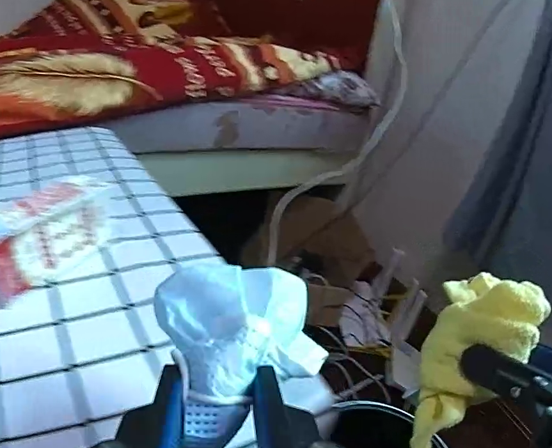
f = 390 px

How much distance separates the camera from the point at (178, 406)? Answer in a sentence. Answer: In camera coordinates, the point at (178, 406) has a depth of 8.8 cm.
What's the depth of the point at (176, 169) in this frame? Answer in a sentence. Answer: The z-distance from the camera to the point at (176, 169) is 75.1 cm.
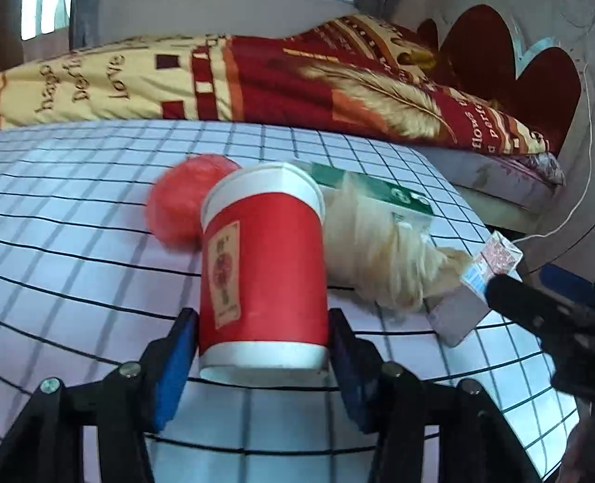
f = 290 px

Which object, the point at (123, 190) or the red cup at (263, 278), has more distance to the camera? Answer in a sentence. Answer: As for the point at (123, 190) and the red cup at (263, 278), the farther away is the point at (123, 190).
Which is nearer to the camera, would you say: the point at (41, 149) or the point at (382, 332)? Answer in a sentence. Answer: Between the point at (41, 149) and the point at (382, 332), the one more in the foreground is the point at (382, 332).
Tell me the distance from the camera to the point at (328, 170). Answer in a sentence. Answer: In camera coordinates, the point at (328, 170) has a depth of 23.3 cm.
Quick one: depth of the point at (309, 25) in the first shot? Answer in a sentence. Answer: From the lens, the point at (309, 25) in the first shot is about 110.5 cm away.
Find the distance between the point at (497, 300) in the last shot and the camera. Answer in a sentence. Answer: The point at (497, 300) in the last shot has a depth from the camera of 11.4 cm.
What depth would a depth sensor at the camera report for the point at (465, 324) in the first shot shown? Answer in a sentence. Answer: By my estimate, the point at (465, 324) in the first shot shown is 17.8 cm from the camera.
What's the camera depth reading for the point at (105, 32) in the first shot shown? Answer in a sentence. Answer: Measured from the camera, the point at (105, 32) in the first shot shown is 120.3 cm away.
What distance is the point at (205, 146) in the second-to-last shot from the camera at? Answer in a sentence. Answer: Measured from the camera, the point at (205, 146) in the second-to-last shot is 75.7 cm away.
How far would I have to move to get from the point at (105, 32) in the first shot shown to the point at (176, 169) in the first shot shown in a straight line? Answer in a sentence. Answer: A string stretched from the point at (105, 32) in the first shot shown to the point at (176, 169) in the first shot shown would measure 84.9 cm.
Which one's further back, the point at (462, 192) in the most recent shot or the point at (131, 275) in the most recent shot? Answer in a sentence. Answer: Of the point at (462, 192) in the most recent shot and the point at (131, 275) in the most recent shot, the more distant from the viewpoint is the point at (462, 192) in the most recent shot.
